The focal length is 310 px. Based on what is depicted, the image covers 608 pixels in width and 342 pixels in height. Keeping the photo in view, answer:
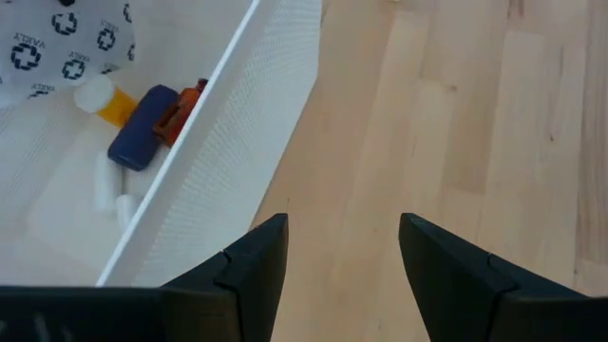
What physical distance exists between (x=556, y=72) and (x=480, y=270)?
17.43 inches

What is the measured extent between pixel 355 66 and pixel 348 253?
0.784 ft

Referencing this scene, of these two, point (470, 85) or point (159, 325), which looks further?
point (470, 85)

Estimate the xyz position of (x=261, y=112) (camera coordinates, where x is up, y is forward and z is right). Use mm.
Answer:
(48, 238, -35)

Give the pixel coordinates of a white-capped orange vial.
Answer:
(108, 100)

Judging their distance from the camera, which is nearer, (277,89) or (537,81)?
(277,89)

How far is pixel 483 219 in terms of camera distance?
1.098 feet

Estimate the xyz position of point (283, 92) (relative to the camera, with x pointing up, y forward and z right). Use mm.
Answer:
(73, 274, -21)

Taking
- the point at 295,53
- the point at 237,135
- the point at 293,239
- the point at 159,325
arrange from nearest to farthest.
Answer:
1. the point at 159,325
2. the point at 237,135
3. the point at 295,53
4. the point at 293,239

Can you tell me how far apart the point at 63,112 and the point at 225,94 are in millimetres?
336

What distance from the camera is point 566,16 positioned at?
0.401 meters

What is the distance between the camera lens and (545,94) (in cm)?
37.2

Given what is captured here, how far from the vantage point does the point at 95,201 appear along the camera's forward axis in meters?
0.356

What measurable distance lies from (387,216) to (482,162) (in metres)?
0.129

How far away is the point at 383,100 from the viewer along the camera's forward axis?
1.266 ft

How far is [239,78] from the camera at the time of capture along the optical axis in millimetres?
178

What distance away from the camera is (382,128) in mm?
375

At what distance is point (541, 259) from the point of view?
12.54 inches
